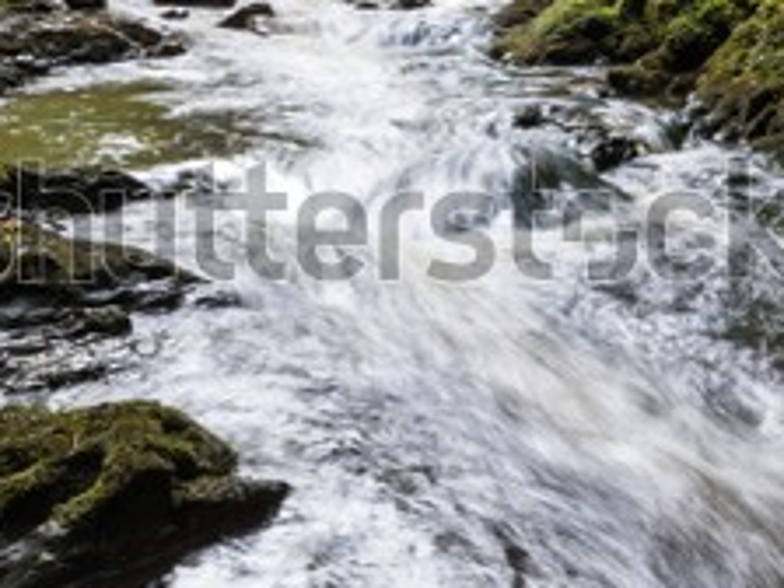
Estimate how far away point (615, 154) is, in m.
5.25
